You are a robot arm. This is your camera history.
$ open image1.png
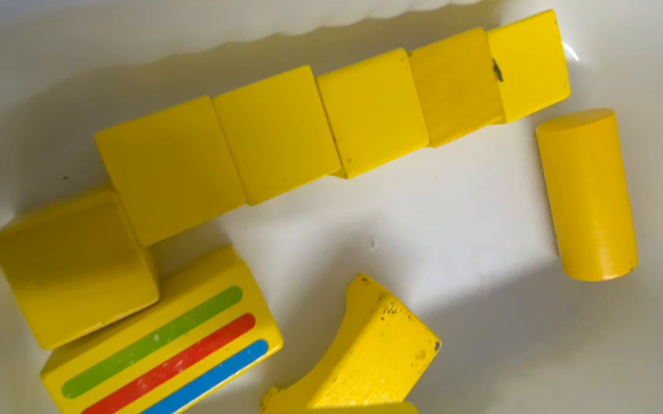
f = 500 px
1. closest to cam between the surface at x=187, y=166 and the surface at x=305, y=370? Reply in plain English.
Comparing the surface at x=187, y=166 with the surface at x=305, y=370, the nearer to the camera is the surface at x=187, y=166.
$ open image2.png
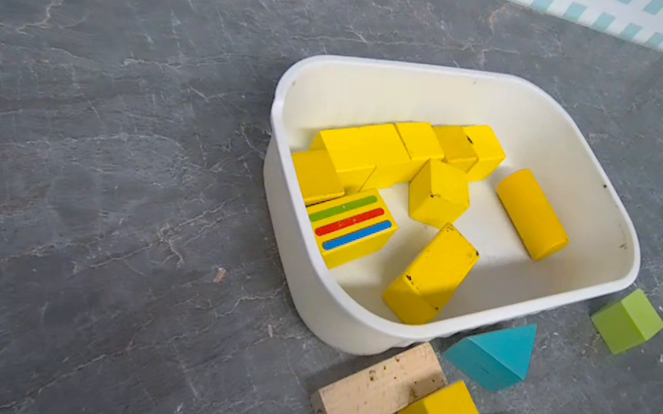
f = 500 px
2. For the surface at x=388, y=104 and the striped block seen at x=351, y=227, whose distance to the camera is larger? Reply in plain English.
In terms of distance to the camera, between the surface at x=388, y=104 and the striped block seen at x=351, y=227 the larger belongs to the surface at x=388, y=104.
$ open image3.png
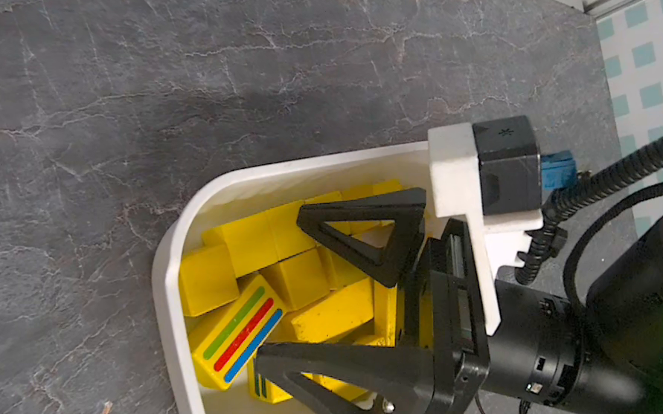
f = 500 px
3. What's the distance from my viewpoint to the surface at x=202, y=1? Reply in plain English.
From the lens, the surface at x=202, y=1 is about 338 mm away.
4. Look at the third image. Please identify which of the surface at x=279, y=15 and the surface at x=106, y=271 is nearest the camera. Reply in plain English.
Between the surface at x=279, y=15 and the surface at x=106, y=271, the lens is nearest to the surface at x=106, y=271.
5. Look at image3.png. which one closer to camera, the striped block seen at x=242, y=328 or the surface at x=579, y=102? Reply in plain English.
Comparing the striped block seen at x=242, y=328 and the surface at x=579, y=102, the smaller distance from the camera belongs to the striped block seen at x=242, y=328.
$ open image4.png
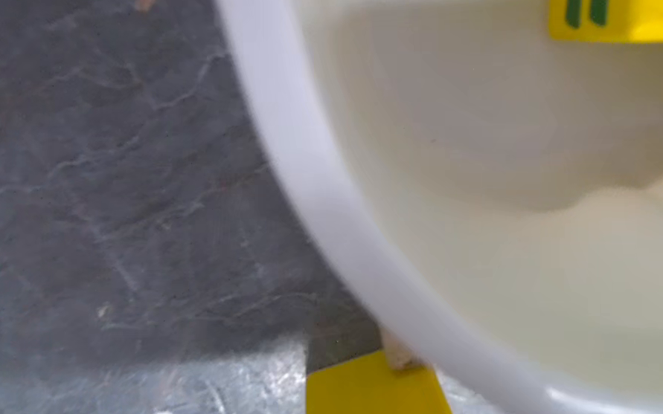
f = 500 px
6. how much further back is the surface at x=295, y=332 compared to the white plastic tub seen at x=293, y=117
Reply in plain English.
From the viewpoint, the surface at x=295, y=332 is farther than the white plastic tub seen at x=293, y=117 by approximately 75 mm.
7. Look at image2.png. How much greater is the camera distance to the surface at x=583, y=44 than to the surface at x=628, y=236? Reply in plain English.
Along the viewing axis, the surface at x=583, y=44 lies beyond the surface at x=628, y=236 by 276 mm.
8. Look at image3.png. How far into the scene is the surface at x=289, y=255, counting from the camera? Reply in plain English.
From where the picture was taken, the surface at x=289, y=255 is about 310 mm away.
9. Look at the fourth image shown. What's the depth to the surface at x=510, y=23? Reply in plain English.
From the lens, the surface at x=510, y=23 is about 100 mm away.
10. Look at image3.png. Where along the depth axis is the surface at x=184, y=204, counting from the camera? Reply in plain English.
The image puts the surface at x=184, y=204 at a depth of 308 mm.
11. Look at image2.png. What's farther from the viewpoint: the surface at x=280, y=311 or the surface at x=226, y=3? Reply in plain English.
For the surface at x=280, y=311 versus the surface at x=226, y=3, the deeper object is the surface at x=226, y=3.
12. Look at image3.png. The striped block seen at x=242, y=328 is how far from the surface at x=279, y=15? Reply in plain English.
The segment joining the surface at x=279, y=15 and the striped block seen at x=242, y=328 has a length of 218 mm.
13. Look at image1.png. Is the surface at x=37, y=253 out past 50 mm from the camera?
yes
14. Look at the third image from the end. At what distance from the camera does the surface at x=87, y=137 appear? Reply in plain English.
From the lens, the surface at x=87, y=137 is about 283 mm away.
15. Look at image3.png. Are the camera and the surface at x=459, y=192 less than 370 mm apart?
yes
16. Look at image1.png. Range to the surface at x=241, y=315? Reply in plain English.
The z-distance from the camera to the surface at x=241, y=315 is 146 mm.
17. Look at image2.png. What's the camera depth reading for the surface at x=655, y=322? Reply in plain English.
The z-distance from the camera to the surface at x=655, y=322 is 346 mm.
